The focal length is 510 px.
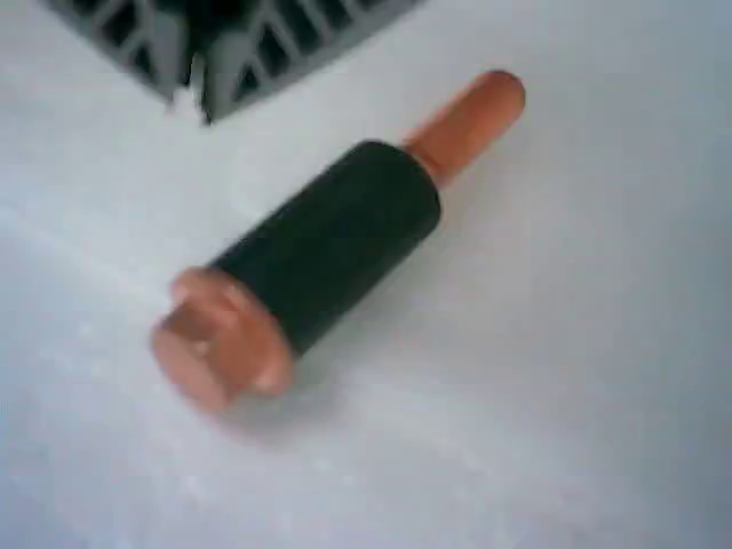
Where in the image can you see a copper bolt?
(219, 339)

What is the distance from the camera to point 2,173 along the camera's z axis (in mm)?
169

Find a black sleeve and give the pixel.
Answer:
[332,236]
